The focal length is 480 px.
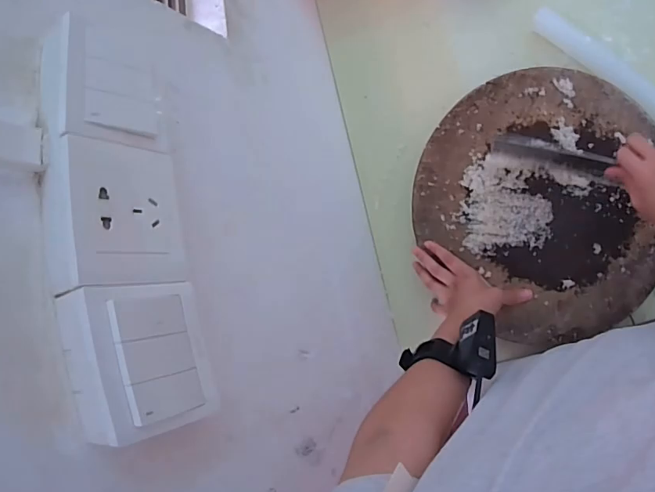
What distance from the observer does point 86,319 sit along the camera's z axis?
226 millimetres

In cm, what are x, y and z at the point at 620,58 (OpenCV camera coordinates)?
(37.8, -23.3, 50.0)

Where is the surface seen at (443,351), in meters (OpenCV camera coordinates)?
(0.106, 0.100, 0.432)

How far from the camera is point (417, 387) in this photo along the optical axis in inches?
15.18

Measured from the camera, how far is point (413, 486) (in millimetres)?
273

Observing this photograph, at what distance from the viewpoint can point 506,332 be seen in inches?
21.51

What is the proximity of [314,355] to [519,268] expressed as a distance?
0.876 ft

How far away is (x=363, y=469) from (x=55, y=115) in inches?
12.00

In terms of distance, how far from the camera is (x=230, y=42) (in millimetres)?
465

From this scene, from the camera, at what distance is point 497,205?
1.809 feet

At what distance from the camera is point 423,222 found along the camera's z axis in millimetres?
603

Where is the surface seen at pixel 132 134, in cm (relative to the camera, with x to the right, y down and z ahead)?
(-12.3, -6.6, 27.7)

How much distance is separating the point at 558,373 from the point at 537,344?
0.195m

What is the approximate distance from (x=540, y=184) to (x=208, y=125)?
1.261ft

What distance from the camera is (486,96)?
0.563 meters

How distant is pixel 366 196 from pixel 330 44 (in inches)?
10.01

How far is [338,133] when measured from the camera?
66.9cm
